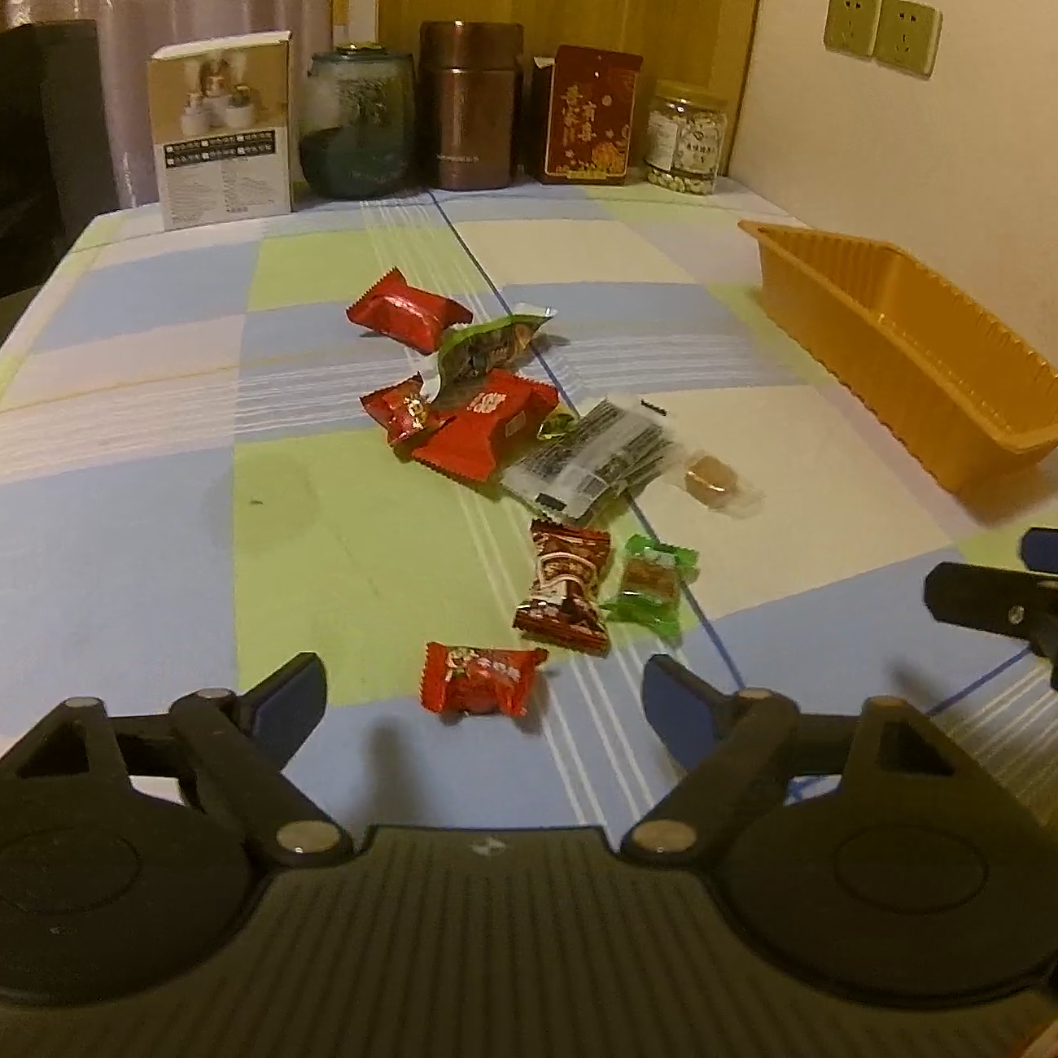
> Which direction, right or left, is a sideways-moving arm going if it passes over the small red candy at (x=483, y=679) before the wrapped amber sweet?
right
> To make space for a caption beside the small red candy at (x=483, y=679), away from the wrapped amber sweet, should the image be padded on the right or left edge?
left
